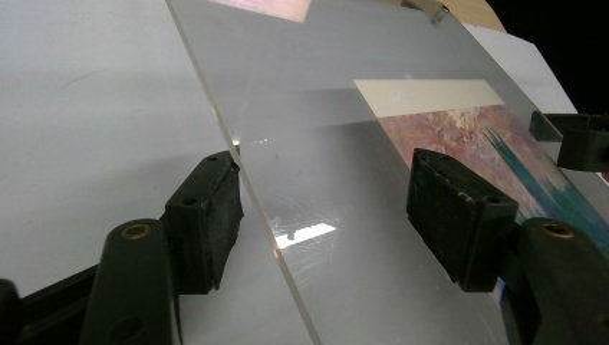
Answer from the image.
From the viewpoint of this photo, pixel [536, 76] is 37.7 centimeters away.
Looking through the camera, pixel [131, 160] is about 10.4 centimeters away.
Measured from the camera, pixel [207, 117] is 12.5 centimeters away.
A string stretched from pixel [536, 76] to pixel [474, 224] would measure 41.4 centimeters.
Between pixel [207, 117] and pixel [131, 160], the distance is 3.4 centimeters.
